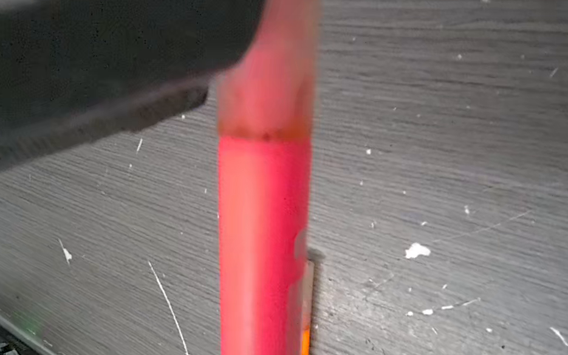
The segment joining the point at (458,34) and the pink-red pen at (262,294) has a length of sixteen centimetres.
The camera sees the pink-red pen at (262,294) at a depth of six centimetres.
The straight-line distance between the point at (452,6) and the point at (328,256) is twelve centimetres.
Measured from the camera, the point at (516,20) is seventeen centimetres away.
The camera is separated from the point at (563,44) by sixteen centimetres.
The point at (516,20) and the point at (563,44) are two centimetres apart.
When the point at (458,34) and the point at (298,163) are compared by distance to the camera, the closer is the point at (298,163).
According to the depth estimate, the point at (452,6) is eighteen centimetres from the camera.
